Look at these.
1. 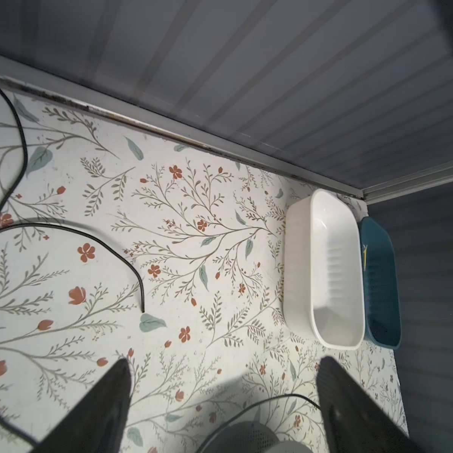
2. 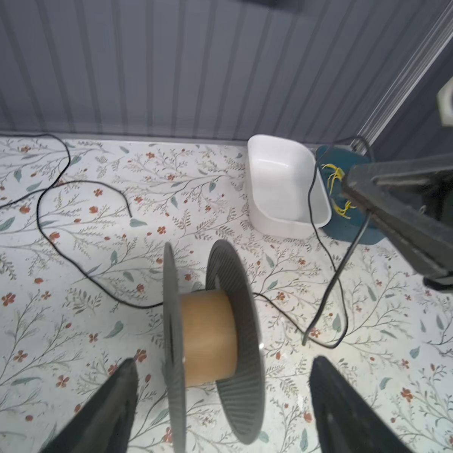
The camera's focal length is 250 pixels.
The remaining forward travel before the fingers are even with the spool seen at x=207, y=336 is 0.107m.
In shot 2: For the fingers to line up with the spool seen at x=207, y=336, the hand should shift 0.014m left.
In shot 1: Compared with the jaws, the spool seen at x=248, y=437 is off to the right.
